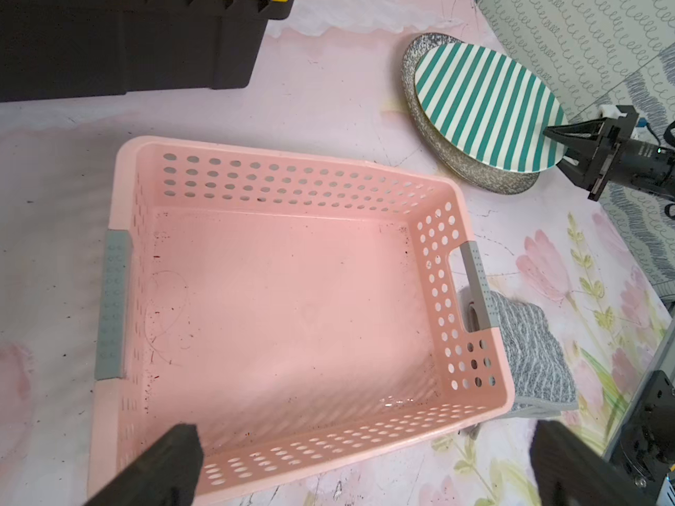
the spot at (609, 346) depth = 497 millimeters.
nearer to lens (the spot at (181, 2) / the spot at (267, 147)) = The spot at (181, 2).
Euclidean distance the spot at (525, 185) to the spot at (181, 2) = 476 millimeters.
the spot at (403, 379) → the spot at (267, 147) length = 264 millimeters.
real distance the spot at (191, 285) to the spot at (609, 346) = 572 millimeters.
